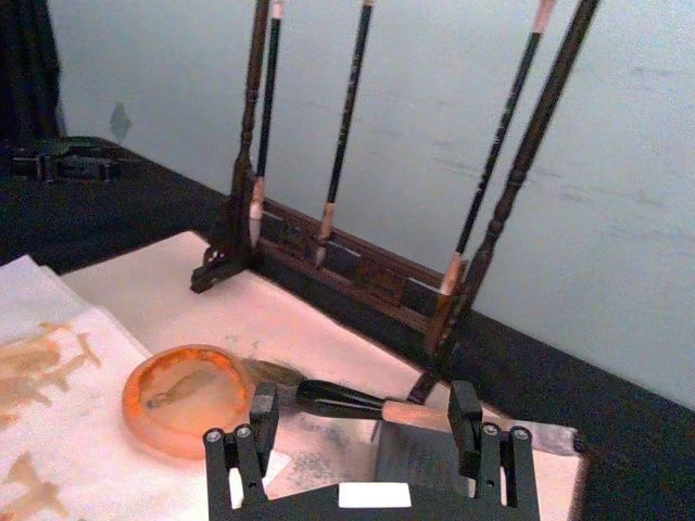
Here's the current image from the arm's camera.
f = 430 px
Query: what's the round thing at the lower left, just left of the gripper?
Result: It's a shallow orange dish.
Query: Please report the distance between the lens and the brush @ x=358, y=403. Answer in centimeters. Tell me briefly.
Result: From the lens, the brush @ x=358, y=403 is about 30.3 centimetres away.
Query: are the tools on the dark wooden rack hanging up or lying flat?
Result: hanging up
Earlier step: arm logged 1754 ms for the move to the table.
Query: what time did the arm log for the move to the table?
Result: The arm logged 1754 ms for that move.
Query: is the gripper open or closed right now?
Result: open, jaws apart
